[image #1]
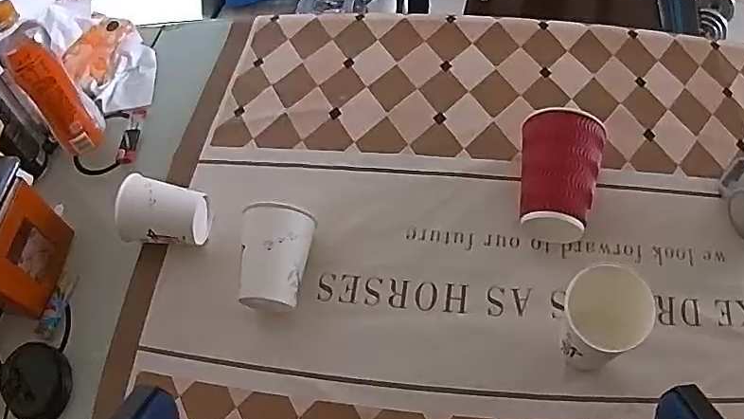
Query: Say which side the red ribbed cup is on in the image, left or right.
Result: right
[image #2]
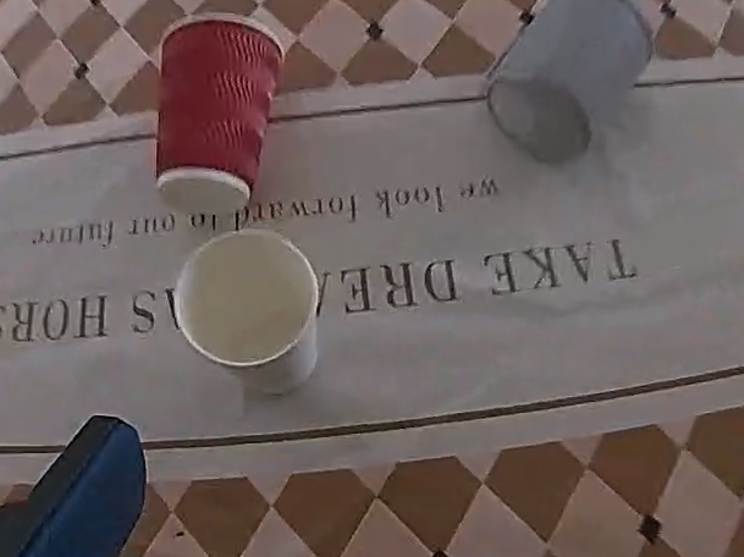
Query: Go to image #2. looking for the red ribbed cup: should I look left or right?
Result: left
